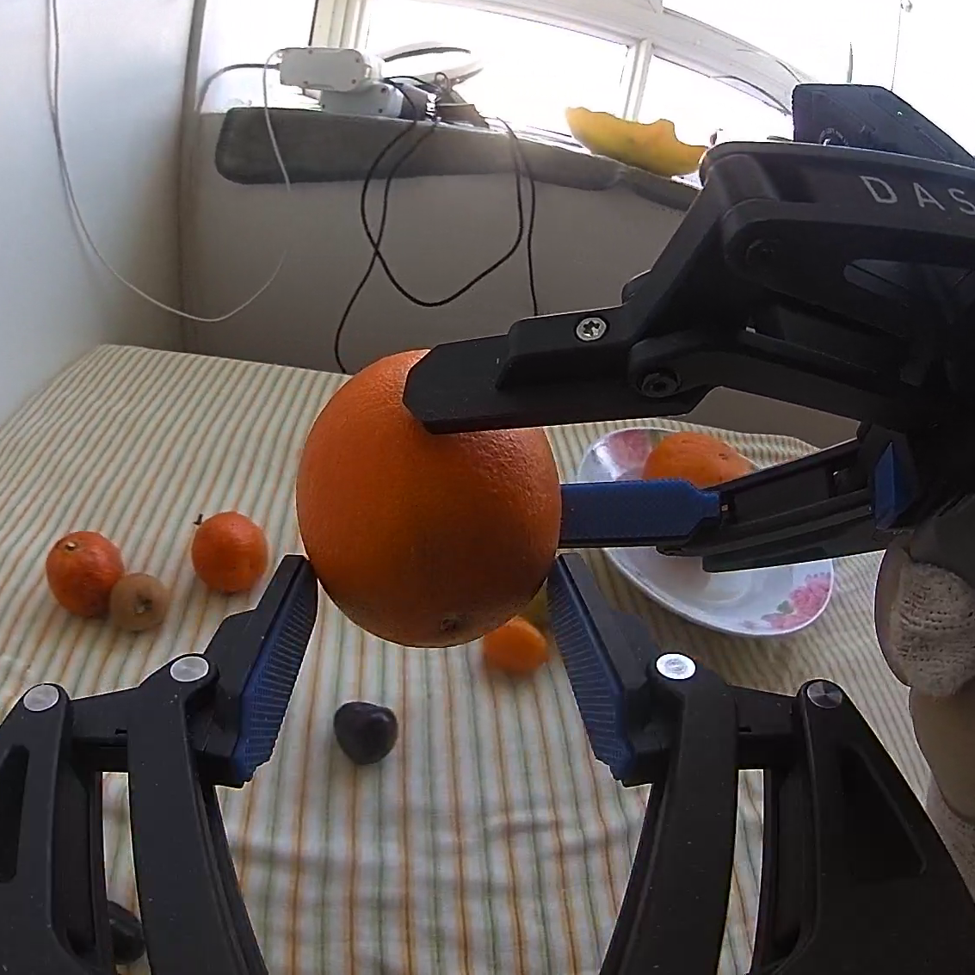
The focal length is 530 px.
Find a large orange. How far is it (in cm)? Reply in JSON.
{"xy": [431, 498], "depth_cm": 9.8}
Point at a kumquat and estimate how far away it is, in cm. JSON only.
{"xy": [515, 646], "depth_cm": 21.0}
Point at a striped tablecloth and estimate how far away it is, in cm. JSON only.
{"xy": [14, 477], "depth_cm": 25.1}
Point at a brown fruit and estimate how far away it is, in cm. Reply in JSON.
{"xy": [138, 601], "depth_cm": 19.1}
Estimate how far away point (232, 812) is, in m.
0.140
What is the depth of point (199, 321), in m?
0.580
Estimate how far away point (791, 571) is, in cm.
25.9
